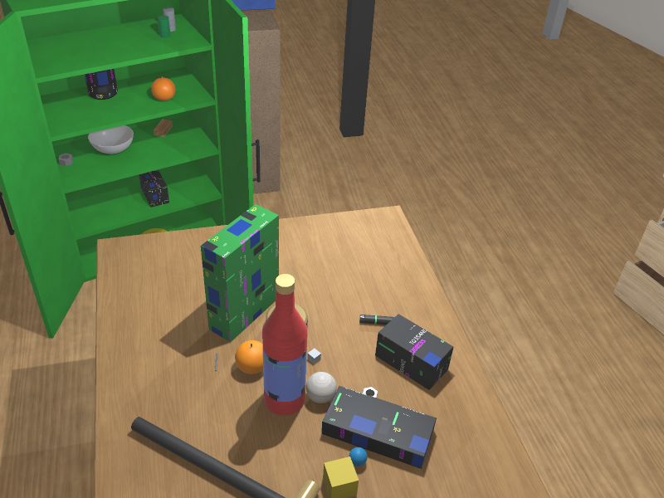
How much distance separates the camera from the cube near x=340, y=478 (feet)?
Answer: approximately 3.7 ft
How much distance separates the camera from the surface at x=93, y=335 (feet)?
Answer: approximately 7.2 ft
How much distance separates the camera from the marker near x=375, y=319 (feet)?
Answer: approximately 4.7 ft
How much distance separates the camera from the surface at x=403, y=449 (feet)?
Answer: approximately 3.9 ft
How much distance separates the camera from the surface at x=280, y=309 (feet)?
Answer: approximately 3.7 ft
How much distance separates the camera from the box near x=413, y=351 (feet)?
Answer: approximately 4.3 ft
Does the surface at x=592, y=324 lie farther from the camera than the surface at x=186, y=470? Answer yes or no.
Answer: yes
